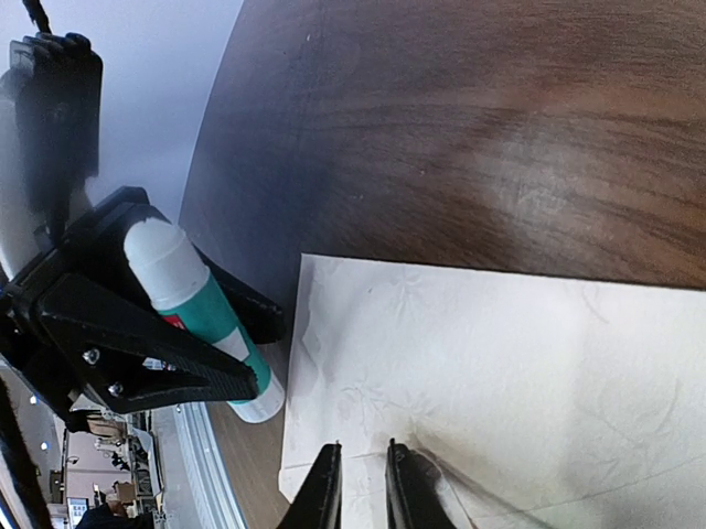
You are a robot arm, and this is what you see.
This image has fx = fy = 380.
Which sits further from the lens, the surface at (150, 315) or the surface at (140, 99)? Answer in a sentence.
Comparing the surface at (150, 315) and the surface at (140, 99), the more distant object is the surface at (140, 99).
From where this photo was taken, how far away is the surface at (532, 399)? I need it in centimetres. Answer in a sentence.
The image puts the surface at (532, 399) at a depth of 7 cm.
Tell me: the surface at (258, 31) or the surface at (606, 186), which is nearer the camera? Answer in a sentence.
Between the surface at (258, 31) and the surface at (606, 186), the one closer to the camera is the surface at (606, 186).
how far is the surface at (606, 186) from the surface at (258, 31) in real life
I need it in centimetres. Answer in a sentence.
Measured in 3D, the distance from the surface at (258, 31) to the surface at (606, 186) is 35 cm.
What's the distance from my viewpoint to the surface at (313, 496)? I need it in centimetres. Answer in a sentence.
The surface at (313, 496) sits 7 cm from the camera.
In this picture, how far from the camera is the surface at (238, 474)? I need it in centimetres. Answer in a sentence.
The camera is separated from the surface at (238, 474) by 21 cm.
